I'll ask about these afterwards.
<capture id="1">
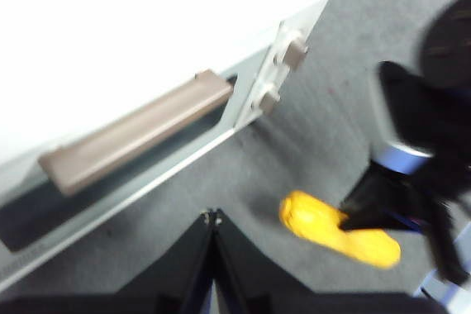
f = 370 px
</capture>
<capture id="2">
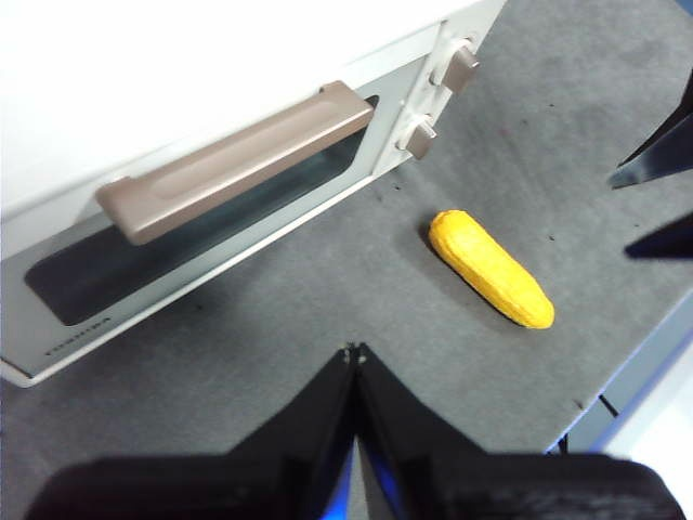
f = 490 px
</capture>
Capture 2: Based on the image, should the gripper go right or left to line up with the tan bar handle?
left

